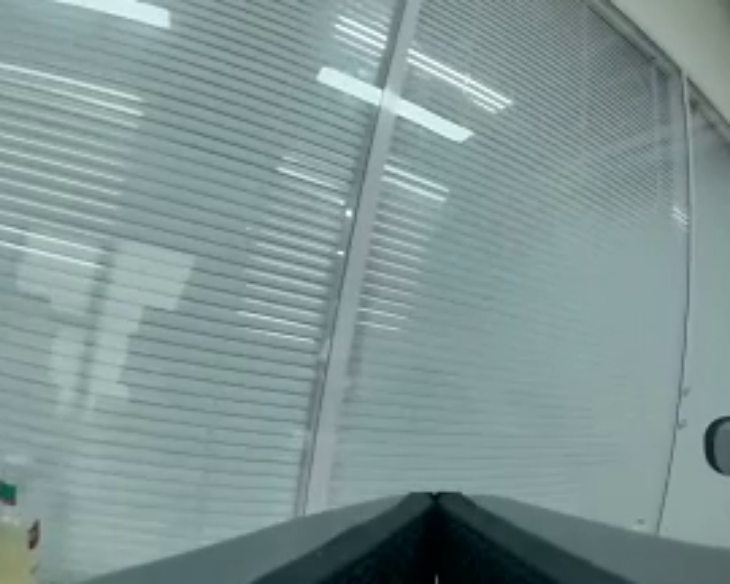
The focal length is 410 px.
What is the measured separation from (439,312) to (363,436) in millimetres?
262

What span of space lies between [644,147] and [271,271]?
1.133 metres

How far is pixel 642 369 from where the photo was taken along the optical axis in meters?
0.943

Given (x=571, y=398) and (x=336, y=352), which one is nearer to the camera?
(x=336, y=352)

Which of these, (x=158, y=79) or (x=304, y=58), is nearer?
(x=158, y=79)

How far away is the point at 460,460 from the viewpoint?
739mm

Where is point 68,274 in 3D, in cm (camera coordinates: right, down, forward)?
(-43.3, -2.6, 54.1)

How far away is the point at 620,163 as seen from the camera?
97.0 cm

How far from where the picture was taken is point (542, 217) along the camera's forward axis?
846 mm

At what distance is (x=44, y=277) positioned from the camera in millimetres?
528

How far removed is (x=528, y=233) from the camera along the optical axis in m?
0.827

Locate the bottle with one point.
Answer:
(17, 547)

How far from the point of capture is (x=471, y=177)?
0.787 m

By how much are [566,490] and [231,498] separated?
2.407ft

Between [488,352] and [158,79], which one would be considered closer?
[158,79]

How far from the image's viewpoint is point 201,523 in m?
0.580

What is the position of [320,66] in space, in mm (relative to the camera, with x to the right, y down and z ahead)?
(-88, -408, 691)

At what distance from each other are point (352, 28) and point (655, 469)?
1.375 metres
